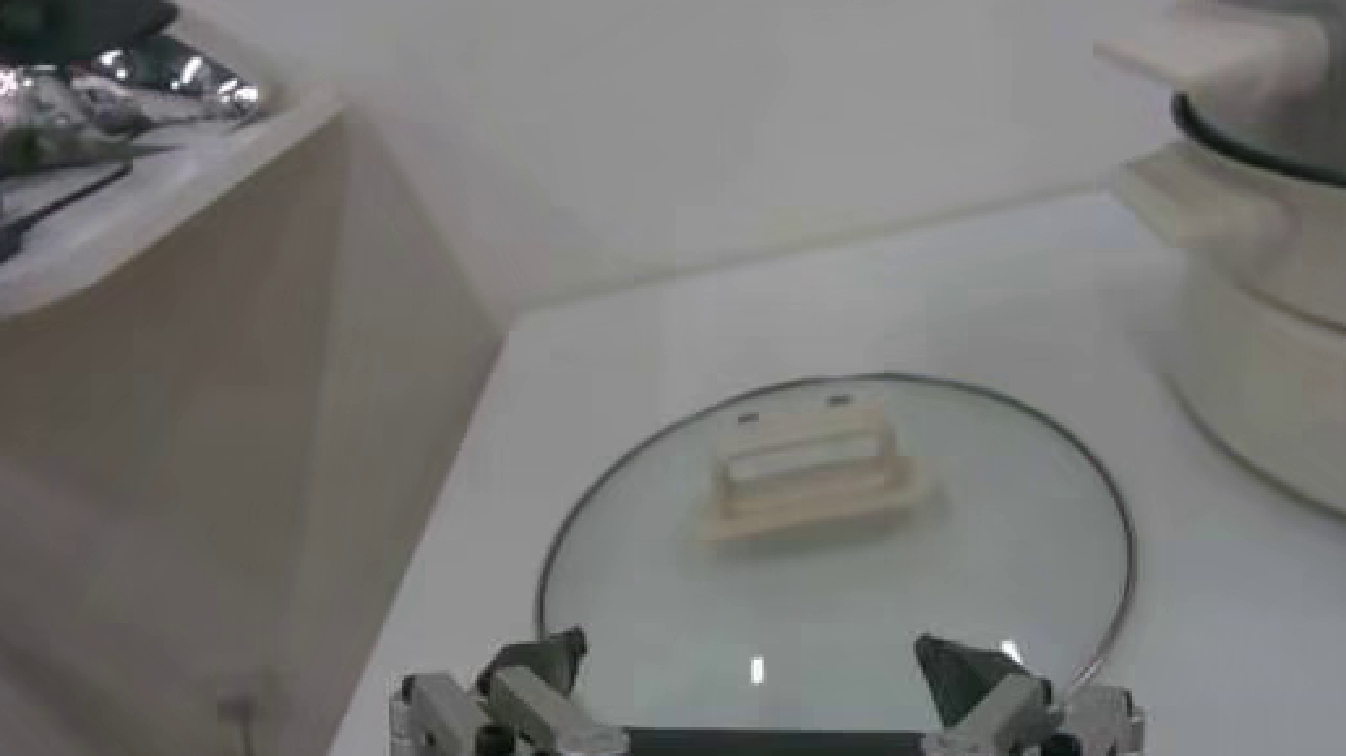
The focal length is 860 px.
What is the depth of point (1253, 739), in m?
0.29
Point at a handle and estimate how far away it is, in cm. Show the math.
Location: (1219, 50)
Opposite edges: (1128, 34), (1325, 68)
Apparent size = sqrt((1325 - 1128)**2 + (68 - 34)**2) = 200 px
Physical size ~ 7.0 cm
Depth = focal length * physical size / apparent size = 860 * 7.0 / 200 = 30.1 cm
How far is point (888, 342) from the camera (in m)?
0.56
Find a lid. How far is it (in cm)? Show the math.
Location: (849, 517)
Opposite edges: (551, 552), (1133, 552)
Apparent size = 1133 - 551 = 582 px
Physical size ~ 28.1 cm
Depth = focal length * physical size / apparent size = 860 * 28.1 / 582 = 41.5 cm
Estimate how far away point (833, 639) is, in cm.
36.7
